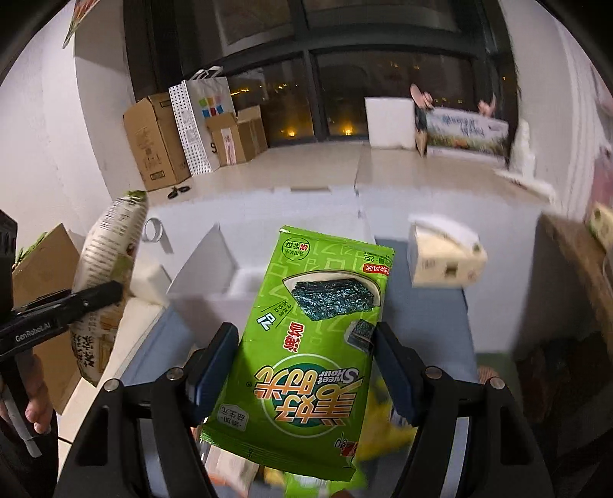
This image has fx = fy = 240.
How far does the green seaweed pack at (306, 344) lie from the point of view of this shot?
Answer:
11.1 centimetres
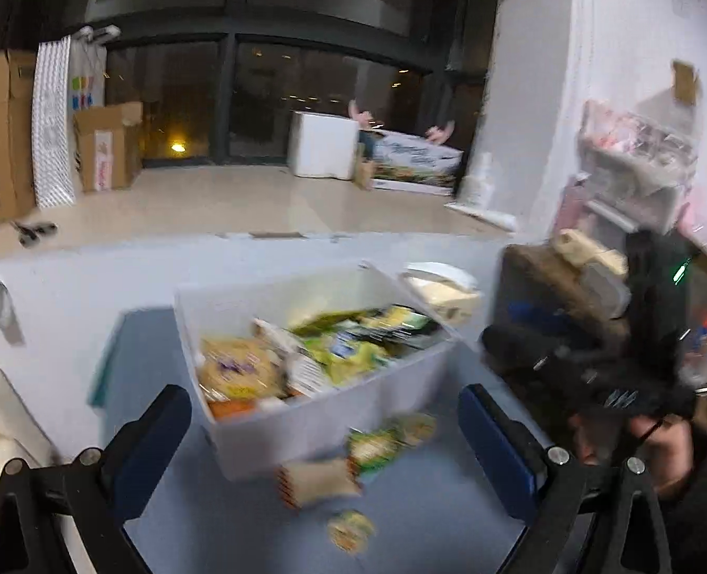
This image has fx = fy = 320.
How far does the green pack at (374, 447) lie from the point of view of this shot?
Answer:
31.3 centimetres
